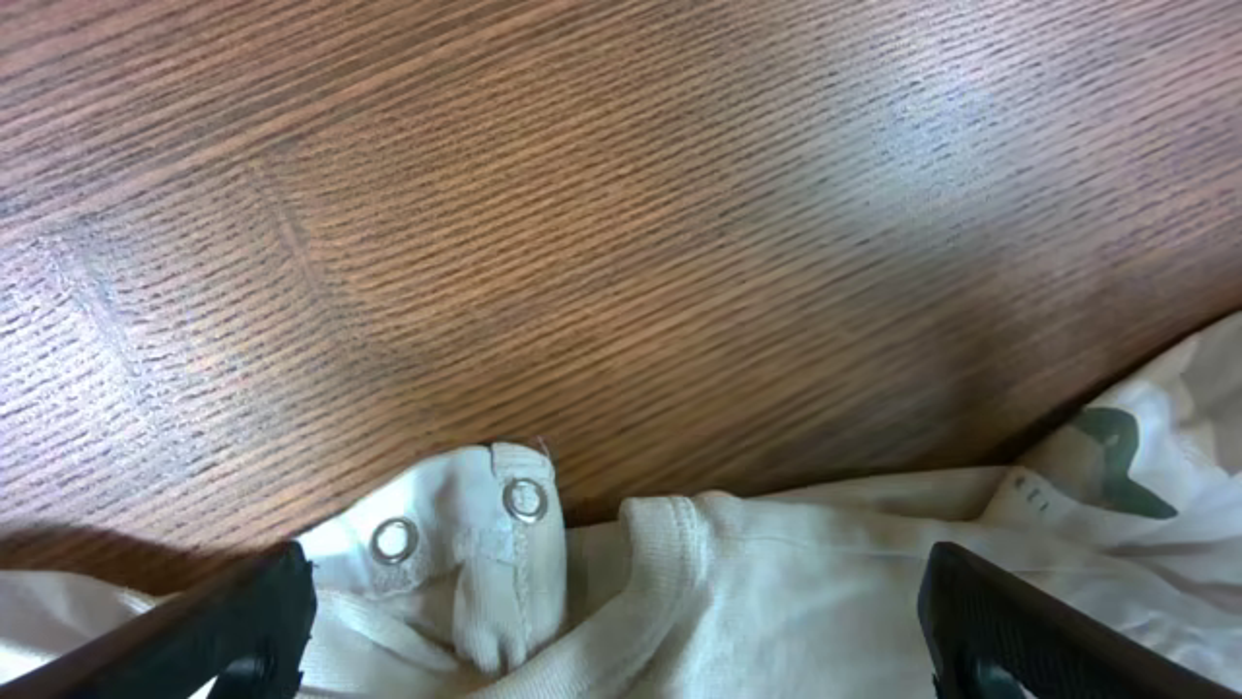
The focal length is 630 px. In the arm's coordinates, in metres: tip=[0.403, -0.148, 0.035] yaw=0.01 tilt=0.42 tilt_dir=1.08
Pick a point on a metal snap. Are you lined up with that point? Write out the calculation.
Metal snap: at (524, 496)
Spot straight below the gripper: (574, 484)
Offset right in the picture ≈ -0.012 m
Offset up in the picture ≈ 0.000 m
Picture right, in the arm's axes = (cos(yaw), sin(yaw)) = (cos(0.01), sin(0.01)) = (1.000, 0.010)
Picture up, in the arm's axes = (-sin(yaw), cos(yaw)) = (-0.010, 1.000)
Move = offset right * picture right + offset up * picture up = -0.012 * (1.000, 0.010) + 0.000 * (-0.010, 1.000) = (-0.012, 0.000) m
Goal = tip + move = (0.403, -0.148) + (-0.012, 0.000) = (0.391, -0.148) m
Distance to move = sqrt((-0.012)^2 + 0.000^2) = 0.012 m
Lined up (within 0.02 m)? 0.012 < 0.02, so yes
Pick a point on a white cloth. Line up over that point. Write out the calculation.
White cloth: at (726, 595)
Spot straight below the gripper: (574, 484)
Offset right in the picture ≈ 0.030 m
Offset up in the picture ≈ -0.020 m
Picture right, in the arm's axes = (cos(yaw), sin(yaw)) = (cos(0.01), sin(0.01)) = (1.000, 0.010)
Picture up, in the arm's axes = (-sin(yaw), cos(yaw)) = (-0.010, 1.000)
Move = offset right * picture right + offset up * picture up = 0.030 * (1.000, 0.010) + (-0.020) * (-0.010, 1.000) = (0.030, -0.020) m
Goal = tip + move = (0.403, -0.148) + (0.030, -0.020) = (0.433, -0.168) m
Distance to move = sqrt(0.030^2 + (-0.020)^2) = 0.036 m
Lined up before moving (within 0.02 m)? 0.036 >= 0.02, so no
